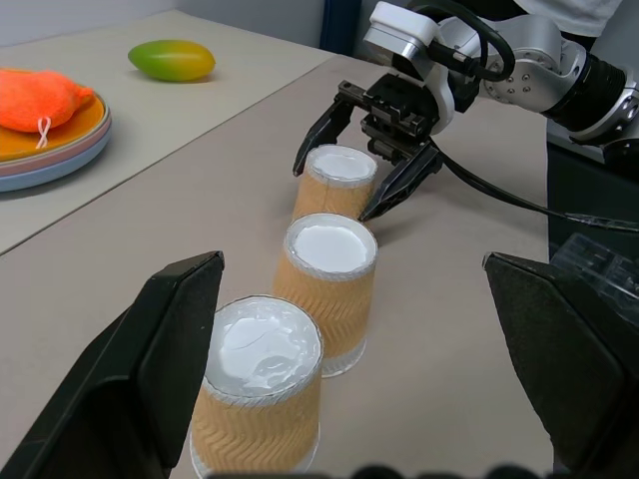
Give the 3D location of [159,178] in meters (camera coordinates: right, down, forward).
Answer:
(-0.154, -0.061, 0.378)

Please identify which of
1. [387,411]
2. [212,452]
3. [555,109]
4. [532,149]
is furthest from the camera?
[532,149]

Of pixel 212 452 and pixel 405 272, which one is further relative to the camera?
pixel 405 272

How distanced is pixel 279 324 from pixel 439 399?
0.125m

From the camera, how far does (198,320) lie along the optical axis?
83 mm

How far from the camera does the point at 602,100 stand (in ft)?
1.039

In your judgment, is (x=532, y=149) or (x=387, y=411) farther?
(x=532, y=149)

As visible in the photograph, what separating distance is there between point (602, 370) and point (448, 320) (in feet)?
0.755

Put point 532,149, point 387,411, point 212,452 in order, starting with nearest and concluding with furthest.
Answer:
point 212,452 → point 387,411 → point 532,149

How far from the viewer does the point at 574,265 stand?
119.3 cm

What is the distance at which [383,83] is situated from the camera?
0.311 metres

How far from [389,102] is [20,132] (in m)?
0.327

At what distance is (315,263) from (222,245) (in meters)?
0.132

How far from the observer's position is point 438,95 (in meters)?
0.292

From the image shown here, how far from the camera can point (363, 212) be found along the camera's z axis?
0.291 m

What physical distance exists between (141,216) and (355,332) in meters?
0.213

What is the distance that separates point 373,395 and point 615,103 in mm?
303

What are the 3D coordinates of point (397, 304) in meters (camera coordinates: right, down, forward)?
(0.057, 0.047, 0.290)

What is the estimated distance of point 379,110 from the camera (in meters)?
0.304

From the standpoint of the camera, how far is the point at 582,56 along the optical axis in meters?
0.308

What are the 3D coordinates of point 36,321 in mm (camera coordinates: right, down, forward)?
(-178, 51, 245)

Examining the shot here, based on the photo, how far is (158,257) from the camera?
29.9 cm

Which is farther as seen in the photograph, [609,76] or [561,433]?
[609,76]
